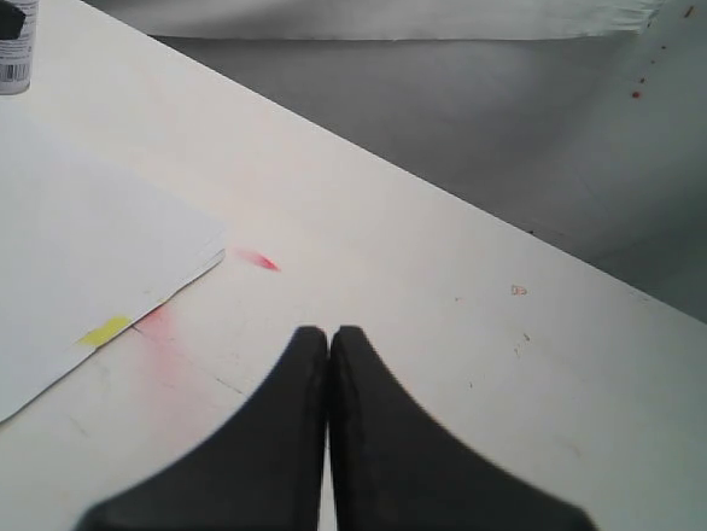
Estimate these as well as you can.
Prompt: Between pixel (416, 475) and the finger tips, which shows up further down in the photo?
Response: Pixel (416, 475).

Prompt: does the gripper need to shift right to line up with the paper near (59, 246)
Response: Nope.

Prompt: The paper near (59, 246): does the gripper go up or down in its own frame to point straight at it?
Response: Down.

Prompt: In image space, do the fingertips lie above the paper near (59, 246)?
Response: Nope.

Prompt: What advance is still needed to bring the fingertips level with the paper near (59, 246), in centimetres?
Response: 25 cm.

